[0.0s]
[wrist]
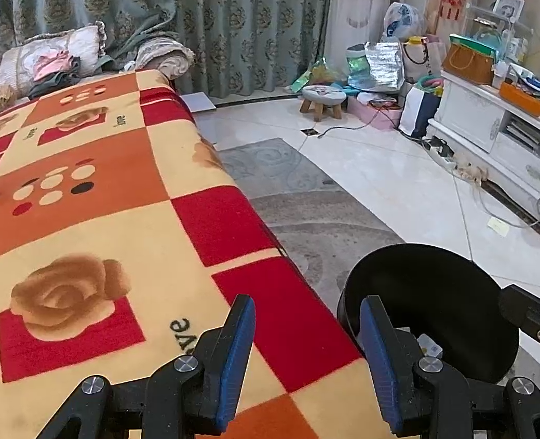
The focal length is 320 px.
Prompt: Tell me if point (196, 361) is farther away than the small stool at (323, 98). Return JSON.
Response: {"value": false}

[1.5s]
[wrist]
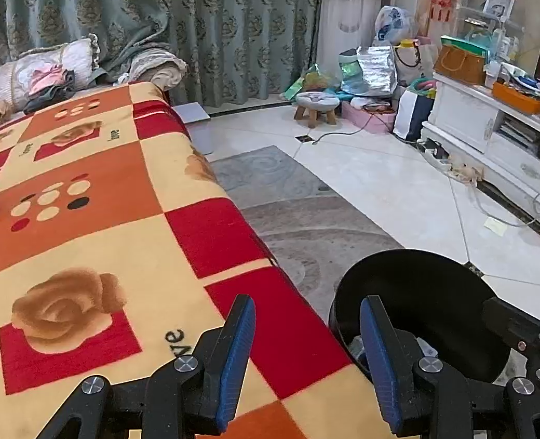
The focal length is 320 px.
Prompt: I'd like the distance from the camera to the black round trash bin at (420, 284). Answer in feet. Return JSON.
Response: {"value_ft": 1.2}

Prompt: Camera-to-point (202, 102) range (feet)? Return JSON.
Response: {"value_ft": 6.8}

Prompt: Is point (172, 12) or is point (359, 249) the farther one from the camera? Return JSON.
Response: {"value": "point (172, 12)"}

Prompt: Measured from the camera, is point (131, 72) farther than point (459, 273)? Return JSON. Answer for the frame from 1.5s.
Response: {"value": true}

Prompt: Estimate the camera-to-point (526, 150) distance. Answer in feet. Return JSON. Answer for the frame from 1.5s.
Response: {"value_ft": 3.7}

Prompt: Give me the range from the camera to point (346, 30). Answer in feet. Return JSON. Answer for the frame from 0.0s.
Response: {"value_ft": 6.4}

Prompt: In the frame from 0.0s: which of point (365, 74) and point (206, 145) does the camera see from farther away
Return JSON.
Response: {"value": "point (365, 74)"}

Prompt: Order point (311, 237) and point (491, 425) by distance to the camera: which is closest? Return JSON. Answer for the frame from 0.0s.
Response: {"value": "point (491, 425)"}

